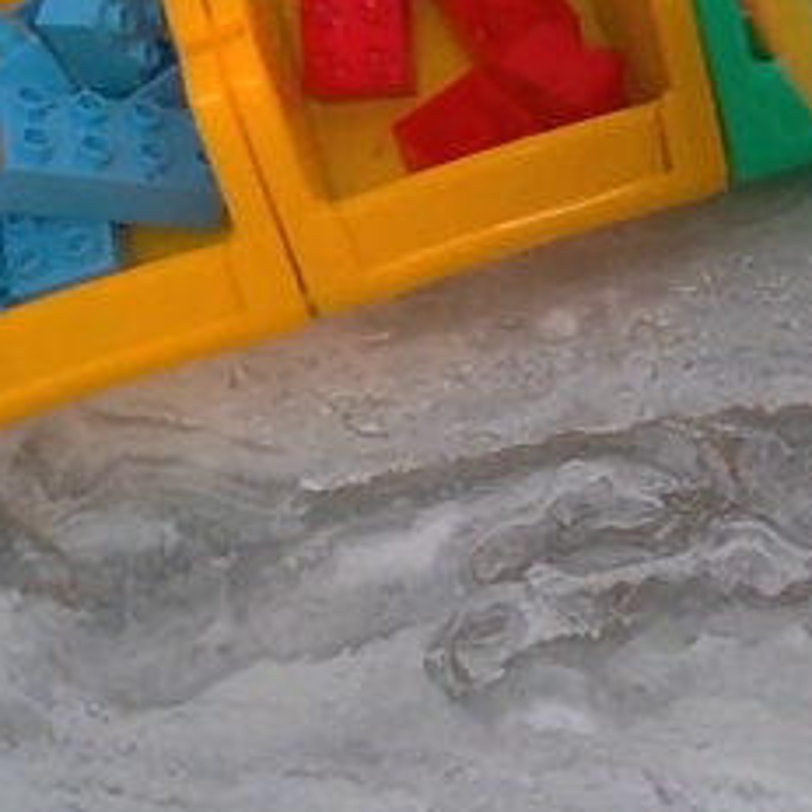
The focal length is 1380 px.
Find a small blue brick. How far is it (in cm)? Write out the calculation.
Location: (82, 155)
Endpoints: (106, 218), (117, 103)
Apparent span = √((117 - 106)² + (218 - 103)²) = 116 px
Physical span ≈ 3.4 cm
Distance from the camera = focal length · physical span / apparent span = 1380 · 3.4 / 116 = 40.4 cm
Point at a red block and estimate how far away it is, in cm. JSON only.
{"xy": [355, 22], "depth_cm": 41.8}
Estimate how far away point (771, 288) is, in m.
0.398
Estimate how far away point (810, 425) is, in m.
0.377
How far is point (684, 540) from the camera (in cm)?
36.6
